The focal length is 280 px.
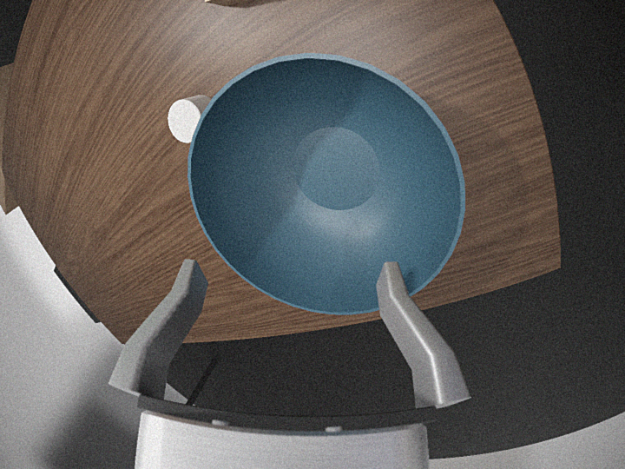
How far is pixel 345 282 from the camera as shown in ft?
0.827

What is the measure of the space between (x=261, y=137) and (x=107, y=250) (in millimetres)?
453

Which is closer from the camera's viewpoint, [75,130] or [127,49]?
[127,49]

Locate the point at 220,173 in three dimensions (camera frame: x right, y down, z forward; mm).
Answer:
(-78, -52, 226)

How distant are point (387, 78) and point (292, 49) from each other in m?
0.118

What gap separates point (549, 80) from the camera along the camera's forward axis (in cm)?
63.9

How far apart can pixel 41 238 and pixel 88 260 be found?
13.92 inches

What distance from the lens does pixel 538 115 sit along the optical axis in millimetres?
166

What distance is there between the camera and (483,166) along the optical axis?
20.7 centimetres

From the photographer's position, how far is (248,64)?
216mm

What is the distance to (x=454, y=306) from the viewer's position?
1.290 meters

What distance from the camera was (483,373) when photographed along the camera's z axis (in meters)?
1.531

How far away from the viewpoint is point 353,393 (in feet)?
6.738

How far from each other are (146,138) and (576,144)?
131.5cm

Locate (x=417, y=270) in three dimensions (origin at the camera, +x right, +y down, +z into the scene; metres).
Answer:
(0.081, 0.028, 0.206)

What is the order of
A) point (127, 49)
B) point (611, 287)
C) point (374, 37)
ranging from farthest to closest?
1. point (611, 287)
2. point (127, 49)
3. point (374, 37)

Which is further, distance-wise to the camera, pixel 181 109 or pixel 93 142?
pixel 93 142

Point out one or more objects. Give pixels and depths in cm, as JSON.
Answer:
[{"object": "bowl", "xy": [325, 181], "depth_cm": 25.6}, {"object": "cylinder", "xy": [187, 116], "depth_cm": 22.8}]
